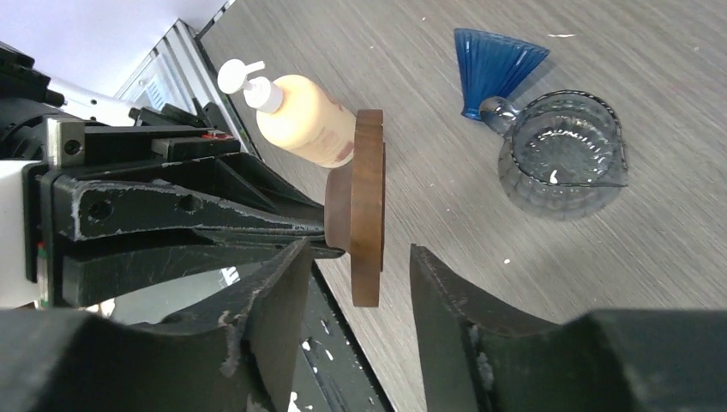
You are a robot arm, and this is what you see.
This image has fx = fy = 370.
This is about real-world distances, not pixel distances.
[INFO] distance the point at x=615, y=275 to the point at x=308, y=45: 0.471 metres.
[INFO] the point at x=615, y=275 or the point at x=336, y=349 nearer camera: The point at x=615, y=275.
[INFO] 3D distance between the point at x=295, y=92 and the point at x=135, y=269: 0.257 metres.
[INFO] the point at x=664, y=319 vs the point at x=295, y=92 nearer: The point at x=664, y=319.
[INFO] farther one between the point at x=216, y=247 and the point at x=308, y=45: The point at x=308, y=45.
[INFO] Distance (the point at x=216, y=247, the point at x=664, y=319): 0.168 metres.
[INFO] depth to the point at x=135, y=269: 0.154 metres.
